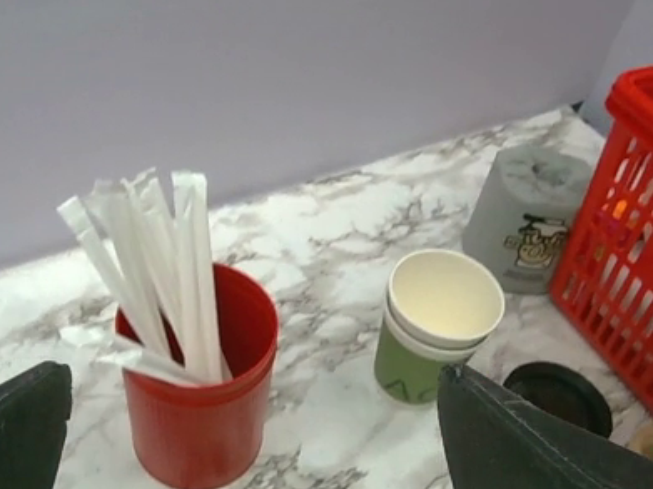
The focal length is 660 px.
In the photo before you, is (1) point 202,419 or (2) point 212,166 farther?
(2) point 212,166

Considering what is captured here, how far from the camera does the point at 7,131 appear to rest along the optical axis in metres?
0.53

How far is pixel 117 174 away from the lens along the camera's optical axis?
619mm

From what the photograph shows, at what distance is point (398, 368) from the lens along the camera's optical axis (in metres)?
0.53

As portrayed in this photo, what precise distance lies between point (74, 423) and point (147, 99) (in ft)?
0.94

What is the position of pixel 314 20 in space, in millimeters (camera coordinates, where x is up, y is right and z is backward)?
(207, -12, -627)

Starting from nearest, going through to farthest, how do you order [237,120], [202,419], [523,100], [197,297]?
1. [202,419]
2. [197,297]
3. [237,120]
4. [523,100]

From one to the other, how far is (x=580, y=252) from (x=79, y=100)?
1.530 feet

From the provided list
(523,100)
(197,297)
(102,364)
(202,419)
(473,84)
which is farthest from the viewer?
(523,100)

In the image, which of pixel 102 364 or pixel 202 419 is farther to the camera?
pixel 102 364

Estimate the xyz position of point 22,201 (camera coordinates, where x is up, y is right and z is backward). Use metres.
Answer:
(0.040, -0.276, -0.579)

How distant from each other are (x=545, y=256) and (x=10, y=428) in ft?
1.97

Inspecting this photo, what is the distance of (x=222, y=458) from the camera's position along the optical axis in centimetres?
46.0

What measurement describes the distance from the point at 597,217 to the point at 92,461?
475 millimetres

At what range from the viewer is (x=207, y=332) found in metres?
0.45

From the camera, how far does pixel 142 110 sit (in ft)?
1.93

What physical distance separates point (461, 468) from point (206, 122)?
549 mm

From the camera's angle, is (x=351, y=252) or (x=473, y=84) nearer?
(x=351, y=252)

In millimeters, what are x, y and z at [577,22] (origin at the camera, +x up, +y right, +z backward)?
(271, 306, -848)

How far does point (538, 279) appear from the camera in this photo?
0.67 metres

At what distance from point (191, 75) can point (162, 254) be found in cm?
22.7

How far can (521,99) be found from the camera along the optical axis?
0.90m

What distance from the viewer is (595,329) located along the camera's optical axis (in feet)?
2.09
